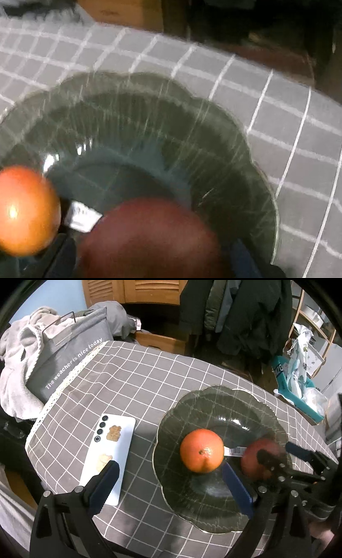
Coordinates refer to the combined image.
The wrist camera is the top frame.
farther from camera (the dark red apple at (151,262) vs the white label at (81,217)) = white label
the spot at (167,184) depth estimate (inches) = 7.3
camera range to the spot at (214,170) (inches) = 6.4
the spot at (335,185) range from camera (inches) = 6.3
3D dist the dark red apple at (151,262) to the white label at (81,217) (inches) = 3.7
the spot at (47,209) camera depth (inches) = 5.9
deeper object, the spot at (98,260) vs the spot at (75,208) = spot at (75,208)
